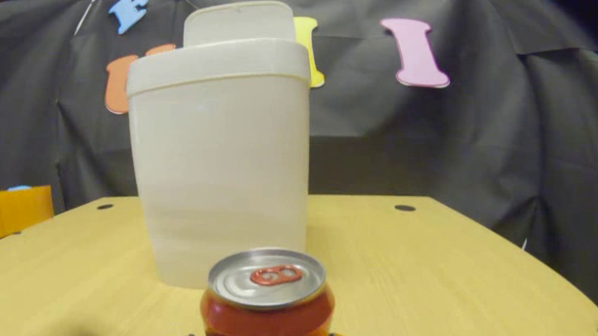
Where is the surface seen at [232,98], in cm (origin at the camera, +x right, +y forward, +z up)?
(-6.1, 24.7, 8.0)

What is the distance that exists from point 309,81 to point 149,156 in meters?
0.19

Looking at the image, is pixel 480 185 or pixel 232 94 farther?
pixel 480 185

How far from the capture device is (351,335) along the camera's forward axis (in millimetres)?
191

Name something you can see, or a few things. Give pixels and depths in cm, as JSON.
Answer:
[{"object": "pop can", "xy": [267, 330], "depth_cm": 8.8}]

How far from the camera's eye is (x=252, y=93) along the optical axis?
249 millimetres

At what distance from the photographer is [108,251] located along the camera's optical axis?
13.73 inches

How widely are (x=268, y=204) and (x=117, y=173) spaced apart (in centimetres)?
84.2

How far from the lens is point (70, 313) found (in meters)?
0.17

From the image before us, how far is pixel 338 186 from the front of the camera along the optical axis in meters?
0.77

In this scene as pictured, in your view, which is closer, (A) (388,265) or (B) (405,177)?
(A) (388,265)

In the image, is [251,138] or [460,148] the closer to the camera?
[251,138]

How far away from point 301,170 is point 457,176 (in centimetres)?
66.2

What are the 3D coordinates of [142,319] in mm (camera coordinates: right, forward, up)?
(-158, 189, -167)

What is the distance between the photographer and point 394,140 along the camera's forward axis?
0.73 metres

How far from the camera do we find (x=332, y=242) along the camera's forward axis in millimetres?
426

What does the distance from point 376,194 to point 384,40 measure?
0.55 metres

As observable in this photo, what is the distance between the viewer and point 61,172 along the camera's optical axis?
81.9 centimetres
